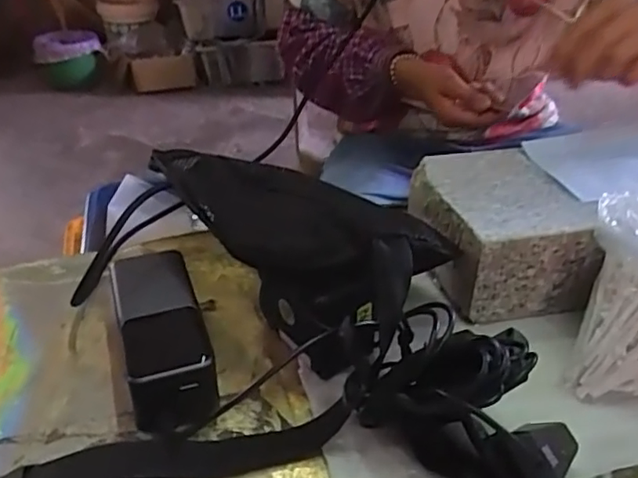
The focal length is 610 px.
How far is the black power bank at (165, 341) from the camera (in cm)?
41.9
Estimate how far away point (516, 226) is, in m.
0.467
